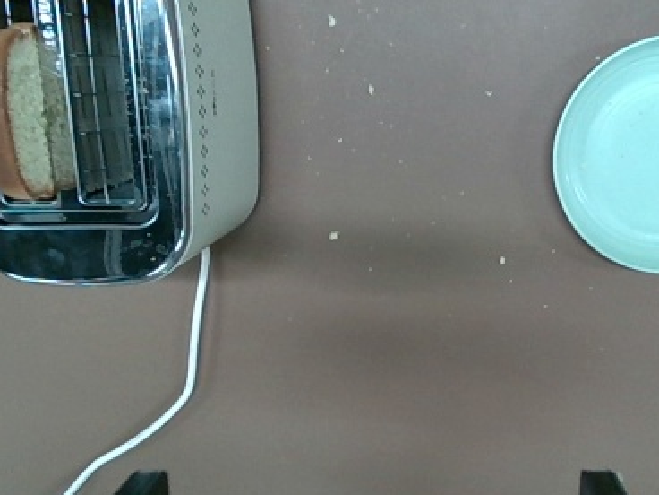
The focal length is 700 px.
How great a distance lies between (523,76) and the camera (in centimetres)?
56.5

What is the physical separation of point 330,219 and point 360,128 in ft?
0.283

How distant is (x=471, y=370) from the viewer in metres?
0.637

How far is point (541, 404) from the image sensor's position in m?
0.633

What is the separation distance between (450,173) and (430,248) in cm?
7.0

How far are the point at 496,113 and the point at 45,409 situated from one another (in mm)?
521

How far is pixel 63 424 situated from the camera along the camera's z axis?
727 mm

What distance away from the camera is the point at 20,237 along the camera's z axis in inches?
18.80

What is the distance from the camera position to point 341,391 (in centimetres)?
66.6

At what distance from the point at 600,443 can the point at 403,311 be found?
22.6cm

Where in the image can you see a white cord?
[192,363]

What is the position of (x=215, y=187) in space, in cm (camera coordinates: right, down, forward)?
(-7.8, -4.3, 50.5)

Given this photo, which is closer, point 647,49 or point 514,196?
point 647,49

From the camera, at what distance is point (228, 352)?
67.6 centimetres

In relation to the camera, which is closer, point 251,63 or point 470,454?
point 251,63

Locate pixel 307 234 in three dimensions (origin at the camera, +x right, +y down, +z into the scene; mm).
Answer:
(-18, -13, 633)

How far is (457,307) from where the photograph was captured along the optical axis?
0.624 meters

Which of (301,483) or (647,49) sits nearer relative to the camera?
(647,49)
